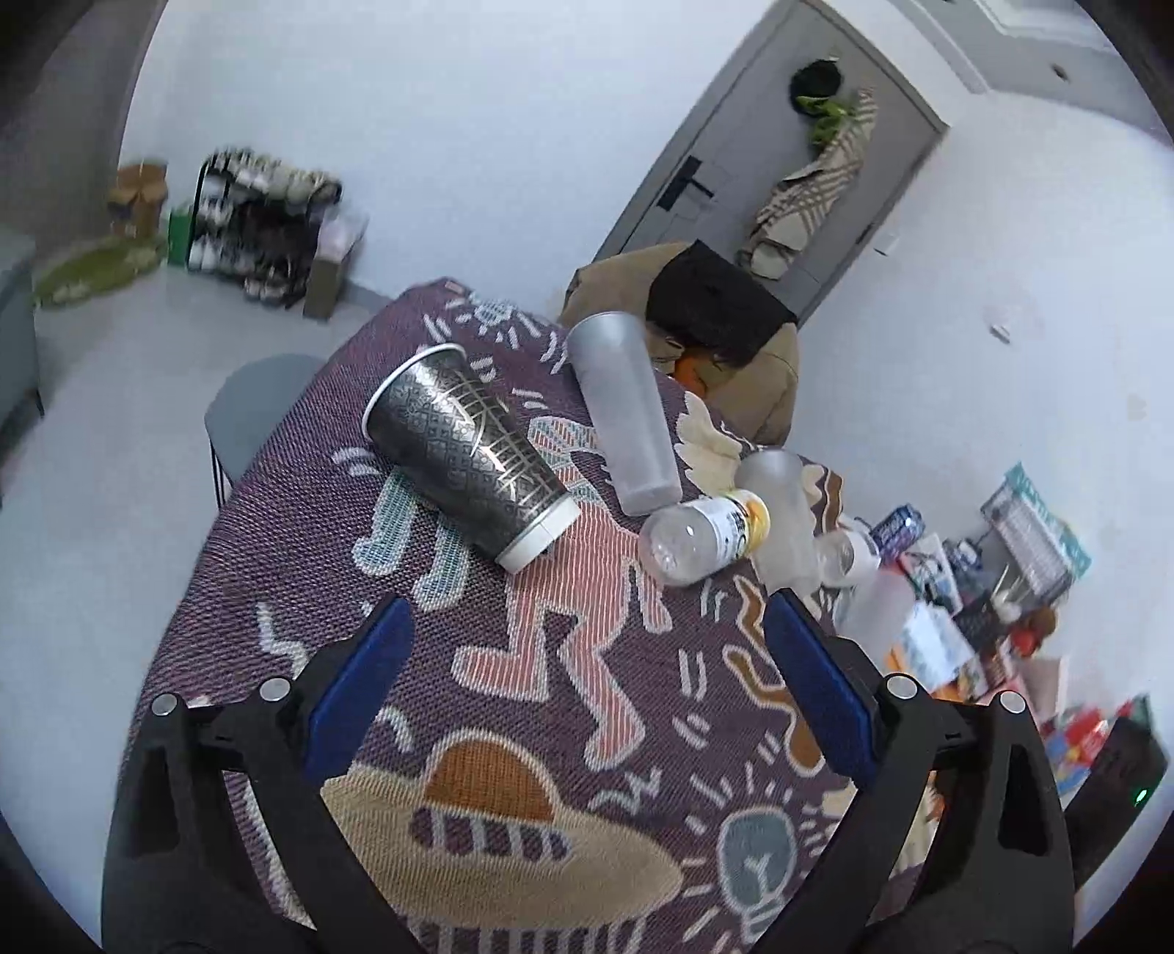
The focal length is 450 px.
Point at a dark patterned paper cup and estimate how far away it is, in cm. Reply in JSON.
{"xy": [434, 419], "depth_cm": 25.1}
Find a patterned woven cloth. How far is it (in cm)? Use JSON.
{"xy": [588, 763], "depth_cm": 21.9}
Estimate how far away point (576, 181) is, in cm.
138.3
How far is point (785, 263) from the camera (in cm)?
144.2
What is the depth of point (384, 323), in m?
0.363
